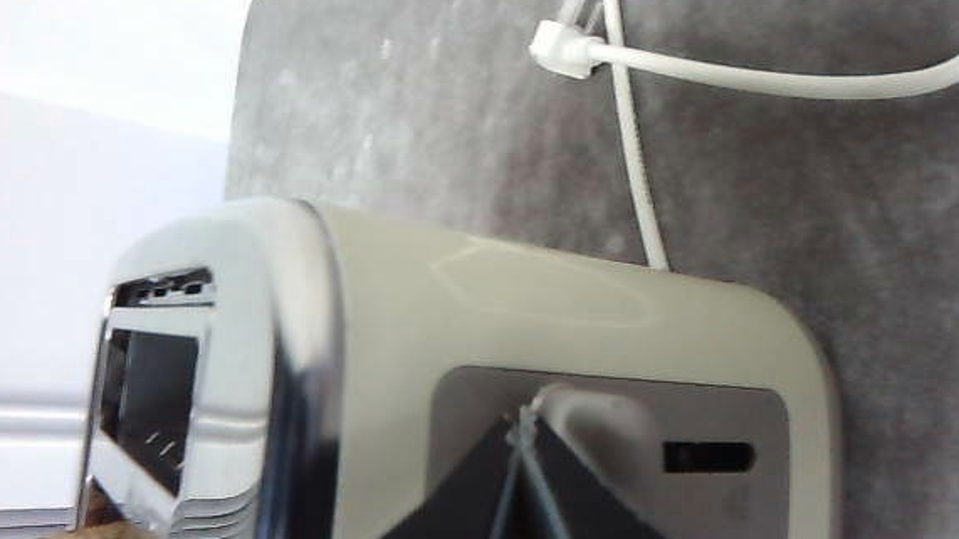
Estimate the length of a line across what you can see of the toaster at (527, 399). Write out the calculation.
Physical size ≈ 26.1 cm
Endpoints: (94, 377), (837, 415)
Size in the image = √((837 − 94)² + (415 − 377)²) = 744 px
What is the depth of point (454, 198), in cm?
47.2
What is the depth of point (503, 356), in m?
0.153
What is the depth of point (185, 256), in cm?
18.8
